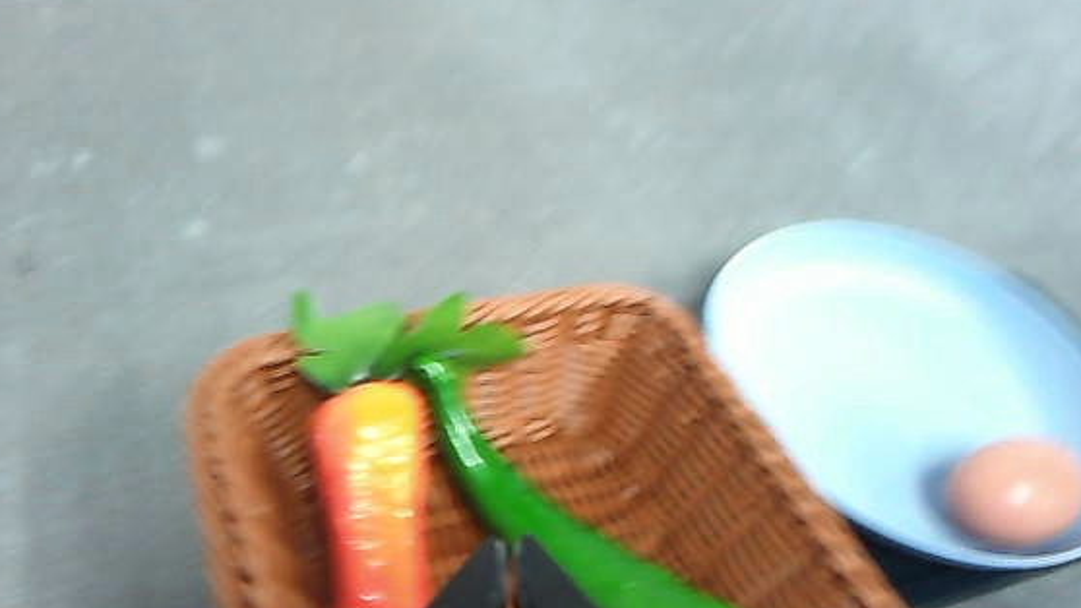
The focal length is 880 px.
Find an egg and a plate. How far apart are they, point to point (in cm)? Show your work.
Egg: pixel (1019, 492), depth ≈ 37.0 cm
Plate: pixel (890, 353), depth ≈ 46.4 cm
Offset in the image plane ≈ 5.9 cm
Depth offset = 46.4 − 37.0 = 9.4 cm
Straight-line distance = √(offset in the image plane² + depth offset²) = √(5.9² + 9.4²) = 11.1 cm
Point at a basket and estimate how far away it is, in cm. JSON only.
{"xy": [618, 411], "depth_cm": 37.6}
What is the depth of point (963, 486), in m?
0.39
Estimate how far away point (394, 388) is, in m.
0.30
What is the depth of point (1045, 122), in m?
0.70
